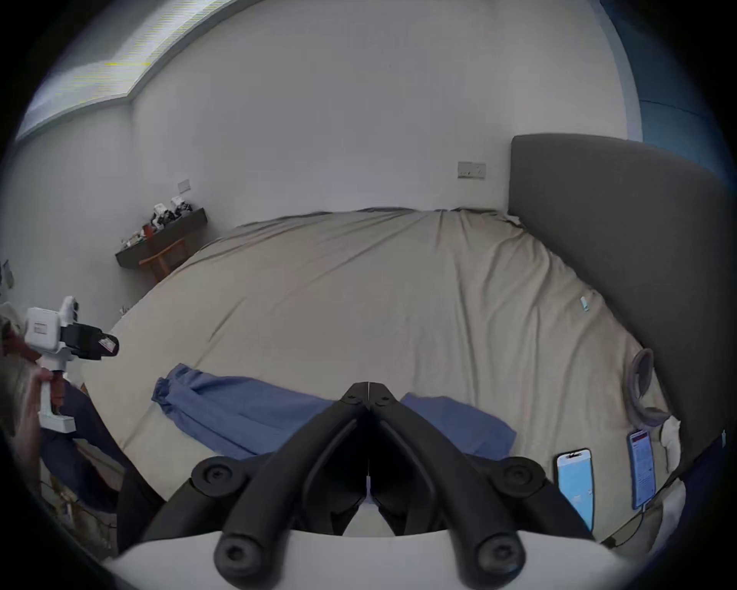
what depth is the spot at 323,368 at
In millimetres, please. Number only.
392
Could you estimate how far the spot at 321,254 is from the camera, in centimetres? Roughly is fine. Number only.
81
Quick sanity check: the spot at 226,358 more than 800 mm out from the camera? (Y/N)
N.
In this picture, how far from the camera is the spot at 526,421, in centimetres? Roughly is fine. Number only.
25
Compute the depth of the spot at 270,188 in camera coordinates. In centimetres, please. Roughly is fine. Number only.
128
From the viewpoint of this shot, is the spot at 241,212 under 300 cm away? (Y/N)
Y.
